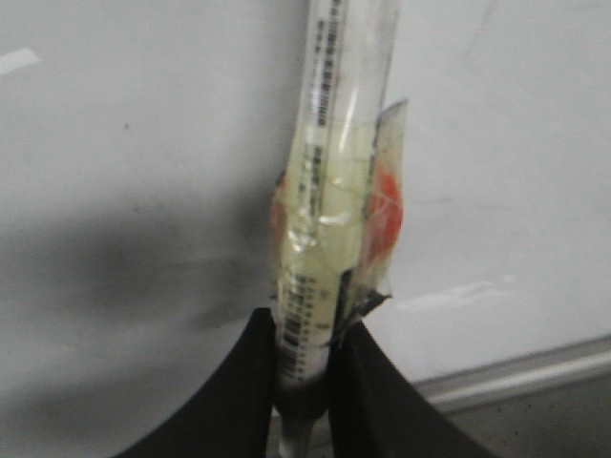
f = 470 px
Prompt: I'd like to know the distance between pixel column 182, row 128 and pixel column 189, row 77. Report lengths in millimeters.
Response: 13

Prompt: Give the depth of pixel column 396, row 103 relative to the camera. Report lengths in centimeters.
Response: 12.1

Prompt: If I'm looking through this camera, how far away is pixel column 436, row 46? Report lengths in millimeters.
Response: 115

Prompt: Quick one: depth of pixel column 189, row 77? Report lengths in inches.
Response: 4.4

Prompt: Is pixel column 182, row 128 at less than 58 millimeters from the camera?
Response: no

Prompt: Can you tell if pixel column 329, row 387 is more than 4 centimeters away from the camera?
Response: yes

